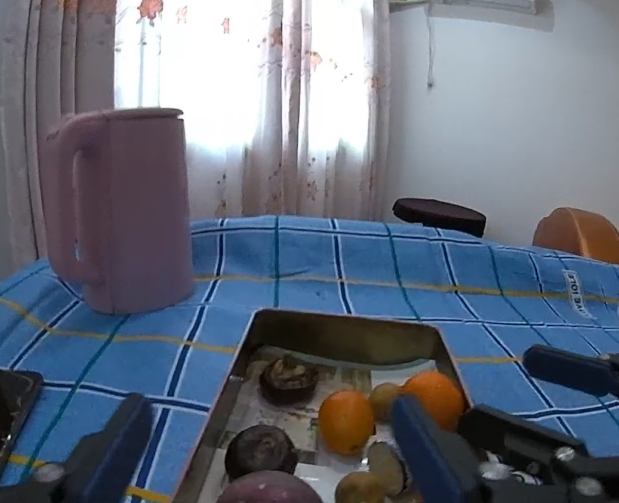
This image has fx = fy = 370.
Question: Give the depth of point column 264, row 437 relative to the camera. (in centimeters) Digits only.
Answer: 17.6

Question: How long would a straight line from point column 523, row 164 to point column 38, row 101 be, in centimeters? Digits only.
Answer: 267.1

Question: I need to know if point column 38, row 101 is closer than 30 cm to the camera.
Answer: no

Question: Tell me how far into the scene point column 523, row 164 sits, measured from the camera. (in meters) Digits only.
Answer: 2.216

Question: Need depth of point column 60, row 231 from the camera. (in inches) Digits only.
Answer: 10.4

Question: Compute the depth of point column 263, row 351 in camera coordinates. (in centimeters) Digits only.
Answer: 28.7

